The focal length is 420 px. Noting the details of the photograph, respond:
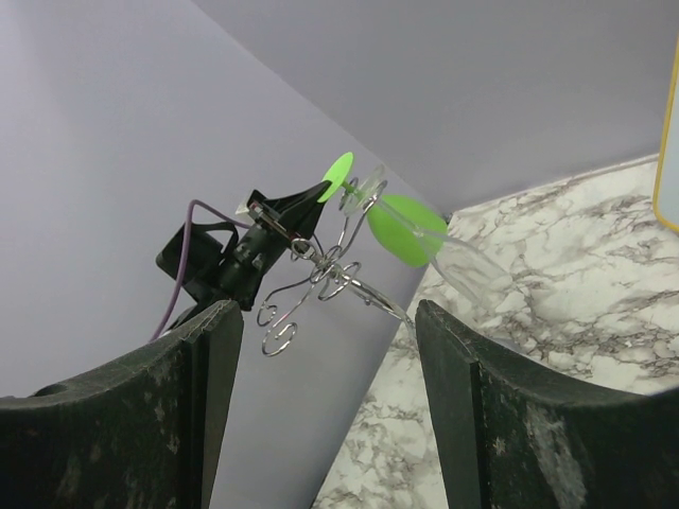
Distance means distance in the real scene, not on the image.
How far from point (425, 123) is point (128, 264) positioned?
602 millimetres

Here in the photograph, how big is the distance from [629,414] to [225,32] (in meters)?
0.96

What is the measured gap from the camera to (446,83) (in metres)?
0.70

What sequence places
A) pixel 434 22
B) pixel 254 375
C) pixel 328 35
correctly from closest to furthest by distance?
pixel 434 22
pixel 328 35
pixel 254 375

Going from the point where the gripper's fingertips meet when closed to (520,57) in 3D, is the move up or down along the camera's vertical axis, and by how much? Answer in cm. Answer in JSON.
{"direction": "up", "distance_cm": 31.0}

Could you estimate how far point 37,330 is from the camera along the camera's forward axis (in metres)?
0.64

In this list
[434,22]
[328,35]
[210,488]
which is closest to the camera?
[210,488]

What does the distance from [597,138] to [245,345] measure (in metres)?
0.70

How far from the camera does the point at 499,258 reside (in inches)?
30.17

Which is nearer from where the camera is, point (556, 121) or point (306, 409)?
point (556, 121)

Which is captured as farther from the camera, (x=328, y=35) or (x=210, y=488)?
(x=328, y=35)

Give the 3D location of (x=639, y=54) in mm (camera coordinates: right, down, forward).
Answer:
(376, -258, 521)

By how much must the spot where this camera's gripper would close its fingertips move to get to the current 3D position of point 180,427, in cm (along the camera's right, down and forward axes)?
(-3.1, 1.9, -5.5)

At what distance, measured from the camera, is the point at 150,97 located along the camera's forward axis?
0.75 meters

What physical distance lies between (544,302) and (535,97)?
1.049 ft

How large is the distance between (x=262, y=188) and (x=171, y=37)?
32.9cm

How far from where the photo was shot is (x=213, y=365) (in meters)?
0.12

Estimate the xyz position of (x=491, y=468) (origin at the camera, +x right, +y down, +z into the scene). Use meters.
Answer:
(0.027, 0.038, 0.074)

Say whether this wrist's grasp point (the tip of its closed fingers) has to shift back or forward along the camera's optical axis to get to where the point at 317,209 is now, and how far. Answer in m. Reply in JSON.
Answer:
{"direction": "forward", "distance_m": 0.385}

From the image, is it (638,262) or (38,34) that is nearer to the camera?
(638,262)

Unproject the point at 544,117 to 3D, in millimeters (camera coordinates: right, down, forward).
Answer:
(327, -227, 667)

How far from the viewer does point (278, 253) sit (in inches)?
22.07

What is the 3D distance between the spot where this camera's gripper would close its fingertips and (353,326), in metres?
0.76

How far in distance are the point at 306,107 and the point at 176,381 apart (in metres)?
0.89

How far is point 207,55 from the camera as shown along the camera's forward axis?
81.1 centimetres

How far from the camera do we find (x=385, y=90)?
0.78 m

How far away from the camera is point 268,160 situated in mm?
848
